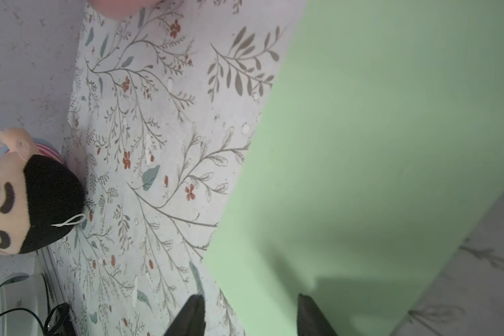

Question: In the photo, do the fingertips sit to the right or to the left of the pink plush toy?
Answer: Right

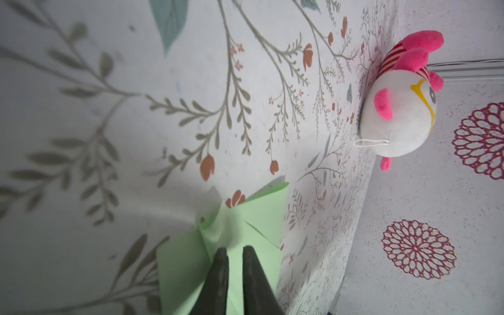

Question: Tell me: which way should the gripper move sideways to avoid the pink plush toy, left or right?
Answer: Left

